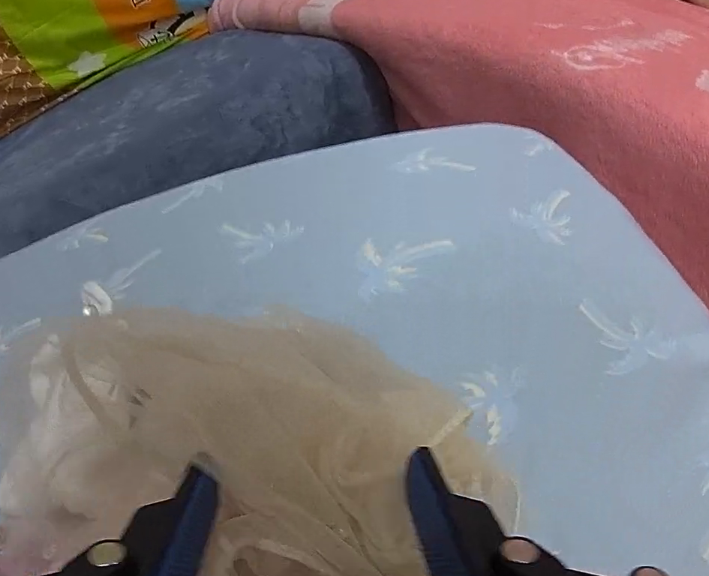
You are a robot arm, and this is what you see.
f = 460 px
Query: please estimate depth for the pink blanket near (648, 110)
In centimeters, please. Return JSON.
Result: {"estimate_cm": 27.4}
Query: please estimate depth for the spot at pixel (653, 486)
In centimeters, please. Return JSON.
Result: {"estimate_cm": 13.9}
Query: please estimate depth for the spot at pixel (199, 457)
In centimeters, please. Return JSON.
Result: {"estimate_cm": 10.2}
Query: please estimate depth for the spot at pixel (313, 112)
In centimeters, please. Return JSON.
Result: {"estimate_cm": 55.4}
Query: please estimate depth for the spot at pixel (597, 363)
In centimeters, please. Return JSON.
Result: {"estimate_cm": 18.1}
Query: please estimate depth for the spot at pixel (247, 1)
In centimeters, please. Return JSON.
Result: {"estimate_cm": 69.1}
